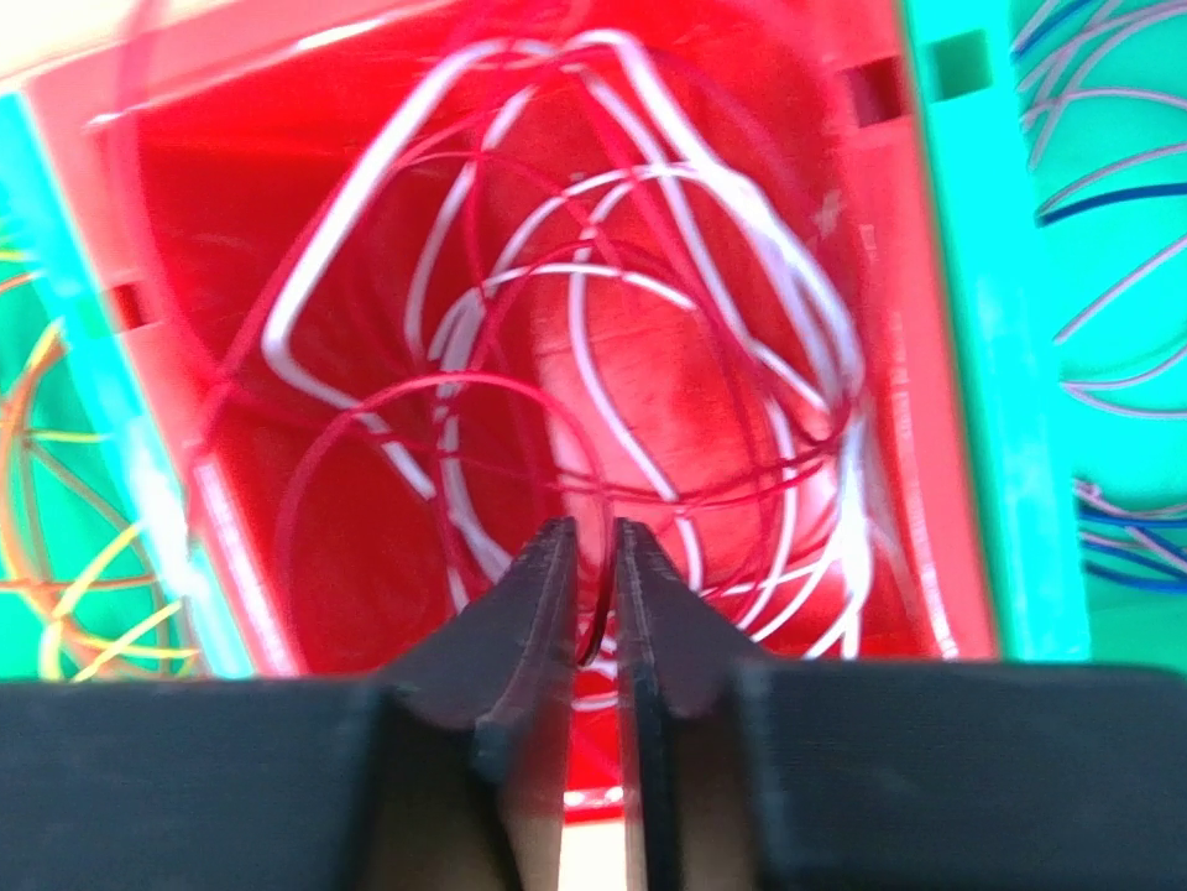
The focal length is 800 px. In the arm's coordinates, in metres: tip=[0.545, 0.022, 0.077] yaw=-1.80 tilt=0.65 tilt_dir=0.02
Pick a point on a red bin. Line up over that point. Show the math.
Red bin: pixel (213, 538)
Spot straight below the gripper: (629, 463)
Error right in the image ≈ -0.060 m
Error up in the image ≈ 0.006 m, after correcting for the viewing angle (in raw pixels, the point is below the landing spot)
Image right, in the arm's axes = (cos(yaw), sin(yaw)) = (cos(-1.80), sin(-1.80)) = (-0.227, -0.974)
Image up, in the arm's axes = (-sin(yaw), cos(yaw)) = (0.974, -0.227)
Move = error right × image right + error up × image up = -0.060 × (-0.227, -0.974) + 0.006 × (0.974, -0.227) = (0.019, 0.057) m
Target = tip + move = (0.545, 0.022) + (0.019, 0.057) = (0.564, 0.079) m
Distance to move = √(0.019² + 0.057²) = 0.060 m
Already lined up (within 0.02 m)? 0.060 ≥ 0.02, so no
